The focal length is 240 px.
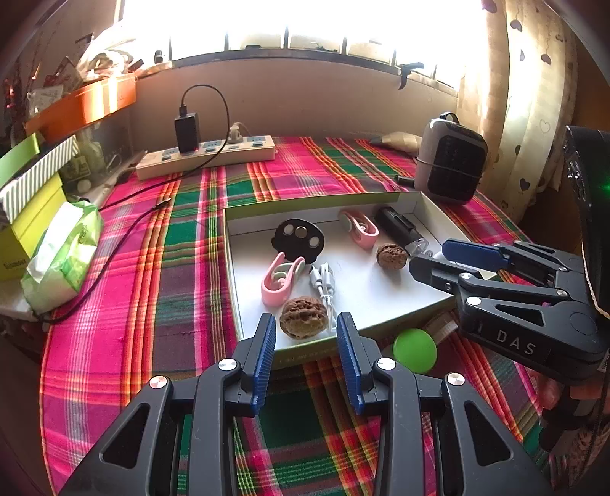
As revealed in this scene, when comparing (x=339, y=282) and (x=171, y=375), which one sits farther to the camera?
(x=339, y=282)

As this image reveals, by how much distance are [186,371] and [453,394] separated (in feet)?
0.52

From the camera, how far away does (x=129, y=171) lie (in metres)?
0.35

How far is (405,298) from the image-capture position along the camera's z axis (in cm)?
19.5

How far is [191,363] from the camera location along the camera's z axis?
0.468ft

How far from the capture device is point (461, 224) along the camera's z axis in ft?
0.97

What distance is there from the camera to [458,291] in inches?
4.31

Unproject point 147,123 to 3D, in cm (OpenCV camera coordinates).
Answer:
(-37.7, -32.5, 40.1)

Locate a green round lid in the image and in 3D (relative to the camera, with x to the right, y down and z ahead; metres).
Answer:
[414,350], at (0.071, 0.058, 0.131)

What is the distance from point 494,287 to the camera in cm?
9.0

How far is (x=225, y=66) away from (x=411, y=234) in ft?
1.72

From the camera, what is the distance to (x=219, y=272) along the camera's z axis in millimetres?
202

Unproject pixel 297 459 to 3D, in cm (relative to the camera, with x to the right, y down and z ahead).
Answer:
(-0.4, 12.2, 10.6)

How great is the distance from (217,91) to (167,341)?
0.52m

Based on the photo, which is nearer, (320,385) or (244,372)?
(244,372)

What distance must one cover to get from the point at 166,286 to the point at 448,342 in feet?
0.83

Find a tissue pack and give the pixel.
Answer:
(63, 256)

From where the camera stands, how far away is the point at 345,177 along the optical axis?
13.72 inches

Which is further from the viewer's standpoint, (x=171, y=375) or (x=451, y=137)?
(x=451, y=137)
